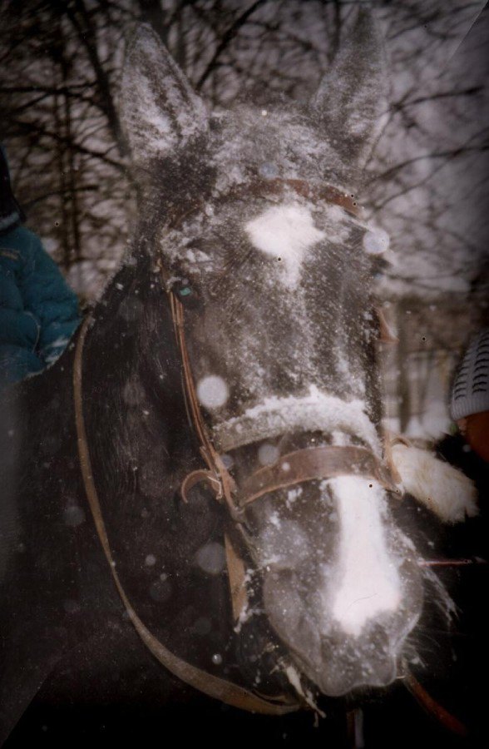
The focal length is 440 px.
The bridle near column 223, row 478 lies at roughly 44.2 cm from the camera.
